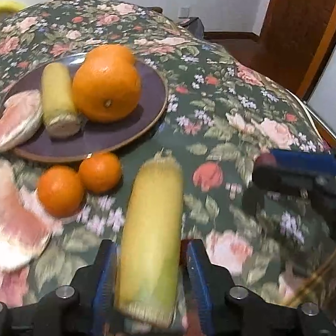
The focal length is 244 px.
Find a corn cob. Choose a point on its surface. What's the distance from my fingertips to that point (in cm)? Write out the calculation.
Where the fingertips would meet: at (152, 248), depth ≈ 13.1 cm
Corn cob: at (153, 231), depth ≈ 13.9 cm
Forward = object depth - fingertip depth = 13.9 - 13.1 = 0.8 cm
Right of the fingertips ≈ 0.0 cm
Down from the fingertips ≈ -0.8 cm
Total distance = √(forward² + right² + down²) = √(0.8² + 0.0² + (-0.8)²) = 1.1 cm
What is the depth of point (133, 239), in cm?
13.6
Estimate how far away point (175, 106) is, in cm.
25.4
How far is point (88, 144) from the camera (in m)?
0.219
